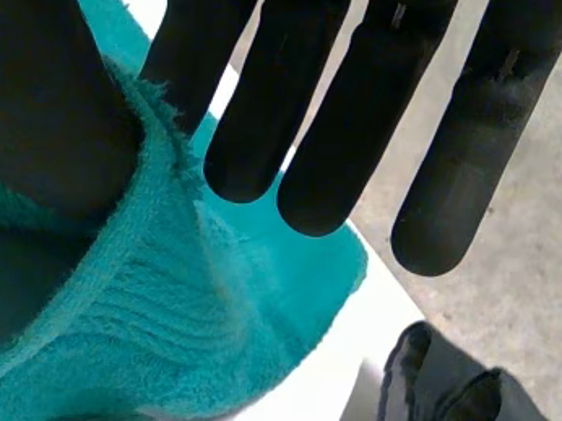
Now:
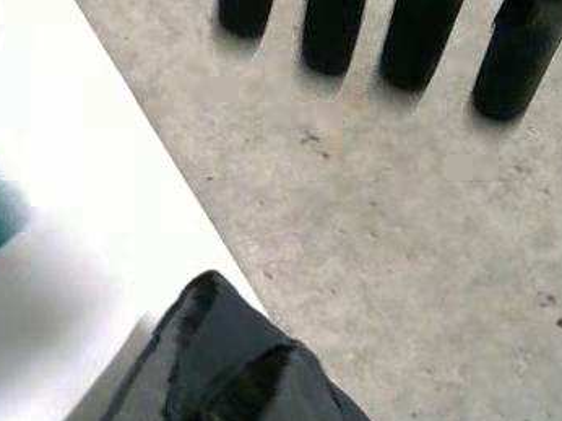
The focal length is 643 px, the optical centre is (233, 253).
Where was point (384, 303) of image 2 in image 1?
[559, 334]
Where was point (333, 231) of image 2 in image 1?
[504, 274]
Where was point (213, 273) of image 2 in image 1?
[423, 323]
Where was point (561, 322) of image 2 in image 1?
out of view
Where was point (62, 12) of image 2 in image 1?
hidden
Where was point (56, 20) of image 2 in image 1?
hidden
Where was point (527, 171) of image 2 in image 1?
out of view
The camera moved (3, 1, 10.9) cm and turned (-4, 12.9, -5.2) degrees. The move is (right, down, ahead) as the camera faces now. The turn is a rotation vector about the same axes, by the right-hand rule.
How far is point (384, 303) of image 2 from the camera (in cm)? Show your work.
Same point in image 1: (559, 334)
Lens distortion: small
With the camera's turn undone = (559, 334) rotated by (4, -12.9, 5.2) degrees = (386, 304)
Shift in x = 386 − 384 = 2 px, too small to triangulate
Estimated depth ≈ 53.7 cm
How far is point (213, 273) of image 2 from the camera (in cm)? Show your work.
Same point in image 1: (423, 323)
Lens distortion: small
With the camera's turn undone = (423, 323) rotated by (4, -12.9, 5.2) degrees = (268, 286)
Shift in x = 268 − 213 = 55 px
Pixels from centre = 268 − 233 = 35 px
Depth = (focal length × move right − pixels from centre × move ahead) / shift = (643 × 3 − 35 × 10.9) / 55 = (1929 − 381.5) / 55 = 1547.5 / 55 = 28.1 cm
